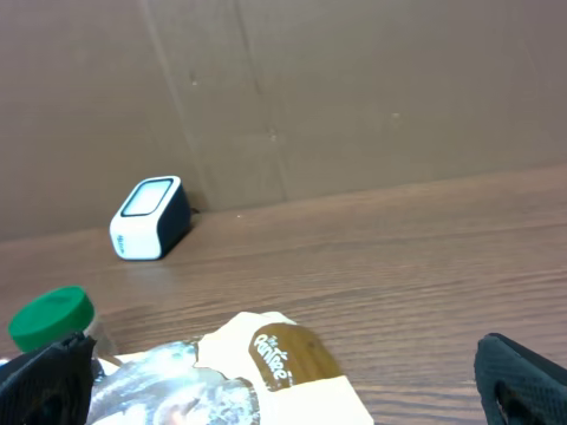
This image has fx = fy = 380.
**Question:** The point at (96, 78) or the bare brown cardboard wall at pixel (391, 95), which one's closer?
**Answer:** The bare brown cardboard wall at pixel (391, 95), I think.

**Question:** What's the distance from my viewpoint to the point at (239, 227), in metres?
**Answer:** Maybe 0.612 m.

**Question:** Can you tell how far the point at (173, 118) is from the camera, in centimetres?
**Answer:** Approximately 63.7 cm.

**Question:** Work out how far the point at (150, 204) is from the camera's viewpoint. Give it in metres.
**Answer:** I'd say 0.590 m.

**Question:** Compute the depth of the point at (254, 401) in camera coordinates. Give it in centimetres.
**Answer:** 26.7 cm or so.

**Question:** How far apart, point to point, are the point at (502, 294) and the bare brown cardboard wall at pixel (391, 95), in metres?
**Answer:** About 0.321 m.

